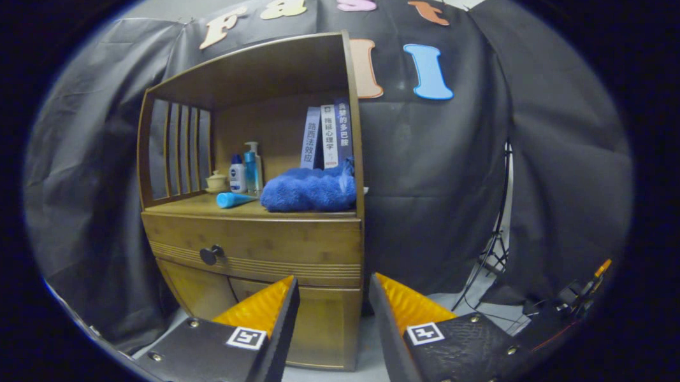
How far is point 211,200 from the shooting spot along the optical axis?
1.660 feet

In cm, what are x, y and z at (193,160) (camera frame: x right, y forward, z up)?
(-51.6, 60.0, 13.0)

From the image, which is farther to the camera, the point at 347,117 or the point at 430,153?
the point at 430,153

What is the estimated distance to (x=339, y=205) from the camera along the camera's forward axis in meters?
0.330

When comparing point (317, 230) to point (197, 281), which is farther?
point (197, 281)

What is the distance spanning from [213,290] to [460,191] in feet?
2.936

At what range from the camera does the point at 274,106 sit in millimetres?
672

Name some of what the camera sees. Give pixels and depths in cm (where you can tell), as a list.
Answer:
- blue tube (233,200): 39.9 cm
- dark round knob (211,254): 31.2 cm
- light-stand tripod (494,248): 86.3 cm
- folded blue towel (310,192): 32.4 cm
- wooden cabinet (252,242): 33.9 cm
- countertop (195,207)

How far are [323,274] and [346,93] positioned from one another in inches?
25.31

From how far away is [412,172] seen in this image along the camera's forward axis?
71.7cm

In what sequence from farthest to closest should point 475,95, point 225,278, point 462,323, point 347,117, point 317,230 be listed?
1. point 475,95
2. point 347,117
3. point 225,278
4. point 317,230
5. point 462,323

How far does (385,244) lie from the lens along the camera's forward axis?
772 mm

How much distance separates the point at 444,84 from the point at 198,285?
110.7 cm

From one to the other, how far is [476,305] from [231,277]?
3.522 ft

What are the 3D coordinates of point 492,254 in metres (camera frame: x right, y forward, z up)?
(0.816, 0.843, -0.373)

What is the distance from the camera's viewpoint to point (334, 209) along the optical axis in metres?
0.334

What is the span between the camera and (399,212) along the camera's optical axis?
74.5cm

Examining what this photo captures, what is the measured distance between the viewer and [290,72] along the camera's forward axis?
48.3 cm
